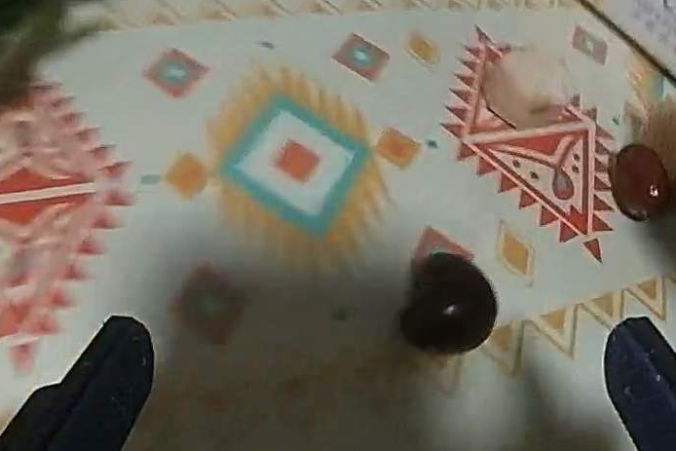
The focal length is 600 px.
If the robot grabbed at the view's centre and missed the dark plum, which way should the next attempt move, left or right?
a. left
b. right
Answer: b
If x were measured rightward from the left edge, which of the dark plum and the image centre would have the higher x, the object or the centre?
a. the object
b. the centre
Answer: a
